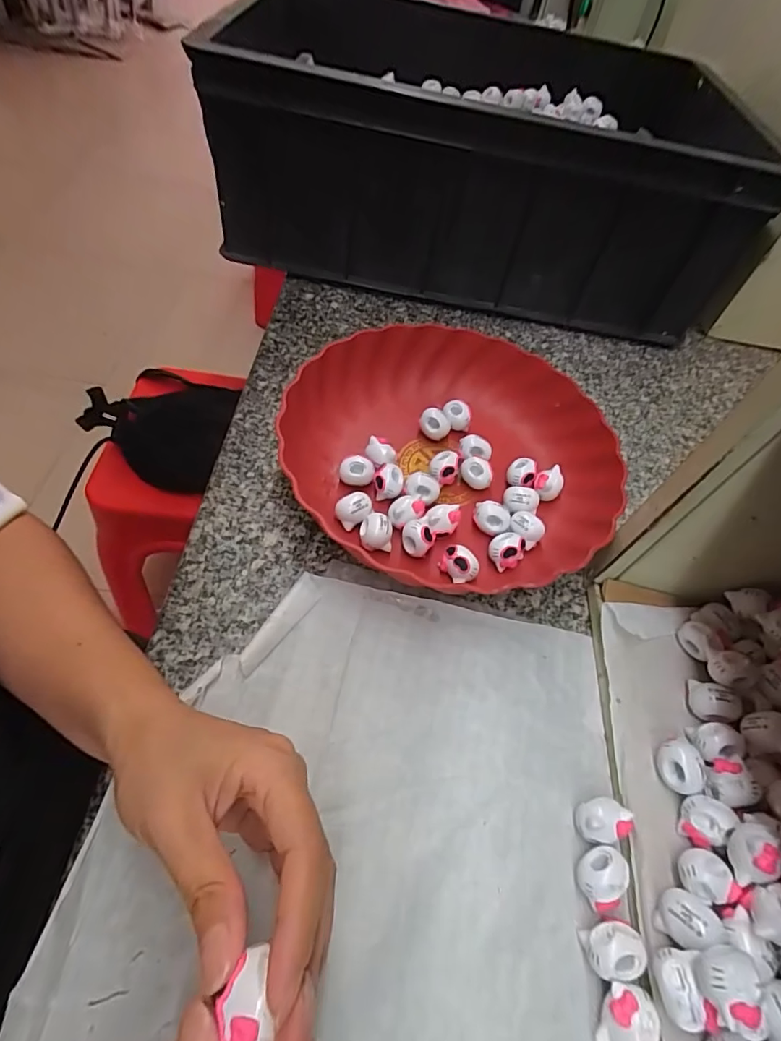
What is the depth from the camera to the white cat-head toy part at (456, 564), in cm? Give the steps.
Edge pixels: (439, 564), (479, 564)
Real size across the line of sight ≈ 2.6 cm
Apparent size = 479 - 439 = 40 px
Focal length ≈ 490 px
Distance = focal length * real size / apparent size = 490 * 2.6 / 40 = 31.9 cm
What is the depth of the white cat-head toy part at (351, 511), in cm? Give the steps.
Edge pixels: (338, 521), (369, 497)
Real size across the line of sight ≈ 2.7 cm
Apparent size = sqrt((369 - 338)^2 + (521 - 497)^2) = 39 px
Distance = focal length * real size / apparent size = 490 * 2.7 / 39 = 33.9 cm
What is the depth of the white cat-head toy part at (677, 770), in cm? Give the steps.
Edge pixels: (681, 736), (681, 796)
Real size across the line of sight ≈ 3.2 cm
Apparent size = 796 - 736 = 60 px
Distance = focal length * real size / apparent size = 490 * 3.2 / 60 = 26.1 cm
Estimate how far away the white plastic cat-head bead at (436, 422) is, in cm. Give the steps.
Edge pixels: (434, 407), (434, 441)
Real size across the line of sight ≈ 2.8 cm
Apparent size = 441 - 407 = 34 px
Distance = focal length * real size / apparent size = 490 * 2.8 / 34 = 40.4 cm
